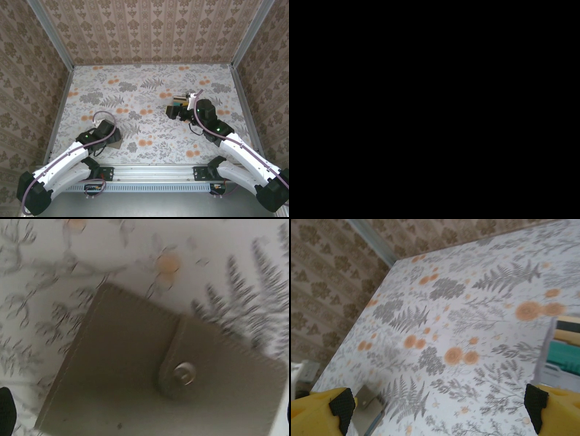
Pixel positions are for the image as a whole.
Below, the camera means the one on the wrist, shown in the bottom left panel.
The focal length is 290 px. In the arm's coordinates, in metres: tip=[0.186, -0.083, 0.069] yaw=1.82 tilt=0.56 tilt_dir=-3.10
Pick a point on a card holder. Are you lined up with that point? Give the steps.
Card holder: at (157, 391)
Going straight down, the gripper lands at: (140, 378)
Error right in the image ≈ 0.008 m
Error up in the image ≈ -0.006 m
Image right, in the arm's axes = (cos(yaw), sin(yaw)) = (cos(1.82), sin(1.82)) = (-0.247, 0.969)
Image up, in the arm's axes = (-sin(yaw), cos(yaw)) = (-0.969, -0.247)
Move = error right × image right + error up × image up = 0.008 × (-0.247, 0.969) + (-0.006) × (-0.969, -0.247) = (0.004, 0.009) m
Goal = tip + move = (0.186, -0.083) + (0.004, 0.009) = (0.190, -0.074) m
Distance to move = √(0.004² + 0.009²) = 0.010 m
Lined up (within 0.02 m)? 0.010 < 0.02, so yes
